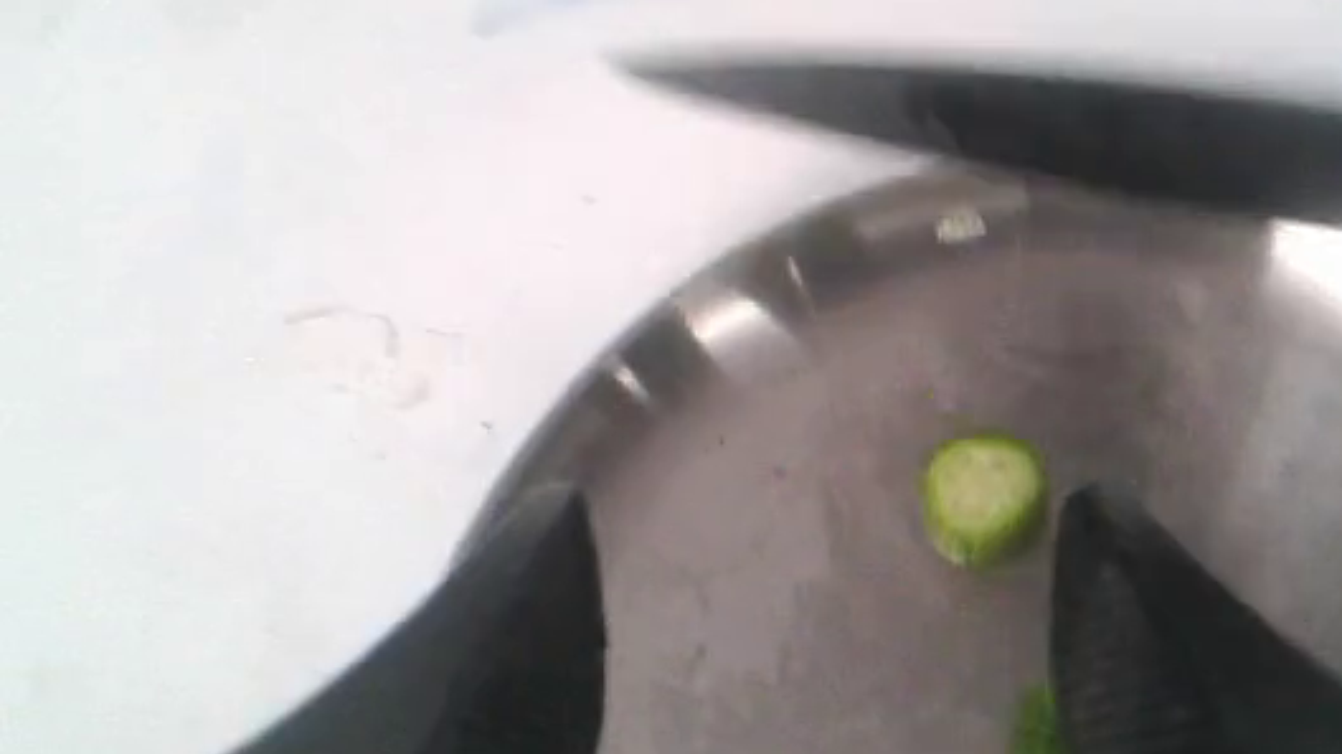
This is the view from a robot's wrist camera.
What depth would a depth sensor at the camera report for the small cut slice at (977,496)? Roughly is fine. around 24cm
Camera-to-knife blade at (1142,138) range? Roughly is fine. around 28cm
